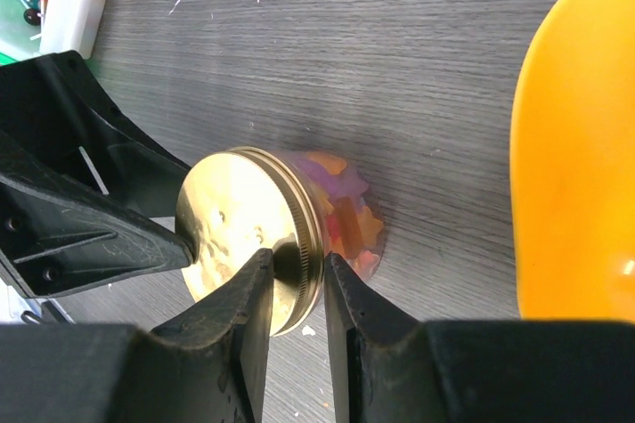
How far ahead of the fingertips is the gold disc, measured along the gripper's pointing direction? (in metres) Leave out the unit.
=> 0.019
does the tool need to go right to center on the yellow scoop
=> Yes
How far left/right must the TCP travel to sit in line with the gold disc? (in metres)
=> 0.021 left
